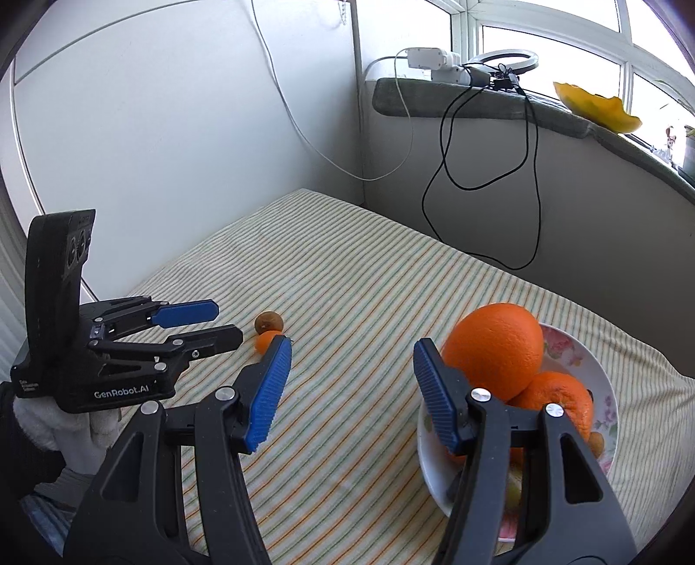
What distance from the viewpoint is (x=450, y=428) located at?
2.49 inches

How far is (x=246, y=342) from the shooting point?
0.235 meters

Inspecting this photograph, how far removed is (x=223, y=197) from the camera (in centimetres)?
38.5

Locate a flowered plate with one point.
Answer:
(605, 383)

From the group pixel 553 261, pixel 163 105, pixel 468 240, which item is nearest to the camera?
pixel 163 105

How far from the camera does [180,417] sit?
6.3 centimetres

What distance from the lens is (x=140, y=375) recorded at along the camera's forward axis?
9.3cm

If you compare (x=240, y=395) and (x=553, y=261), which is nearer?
(x=240, y=395)

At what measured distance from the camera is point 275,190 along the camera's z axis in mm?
454

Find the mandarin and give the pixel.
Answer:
(265,340)

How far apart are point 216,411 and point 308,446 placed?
12.8cm

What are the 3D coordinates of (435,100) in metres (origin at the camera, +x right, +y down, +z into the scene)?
(0.152, -0.311, 0.385)

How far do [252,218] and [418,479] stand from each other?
1.336ft

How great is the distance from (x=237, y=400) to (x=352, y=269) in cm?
23.6

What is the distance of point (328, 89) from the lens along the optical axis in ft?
1.405

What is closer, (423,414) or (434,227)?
(423,414)

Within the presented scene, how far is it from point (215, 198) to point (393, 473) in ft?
1.377

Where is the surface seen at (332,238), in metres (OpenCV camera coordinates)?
(-0.021, -0.048, 0.346)

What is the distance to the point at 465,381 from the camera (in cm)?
8.0
